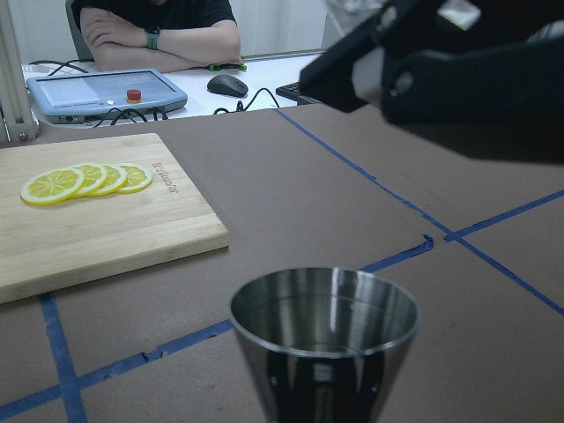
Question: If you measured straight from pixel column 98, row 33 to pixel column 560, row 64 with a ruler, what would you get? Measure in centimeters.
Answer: about 121.1 centimetres

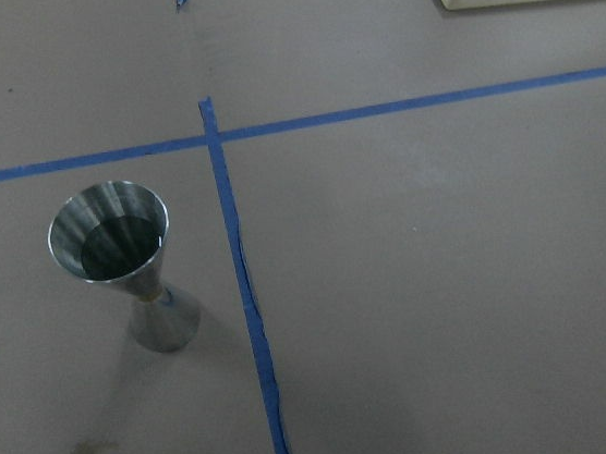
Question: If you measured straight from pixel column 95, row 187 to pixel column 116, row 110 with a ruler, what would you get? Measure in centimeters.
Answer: about 19.1 centimetres

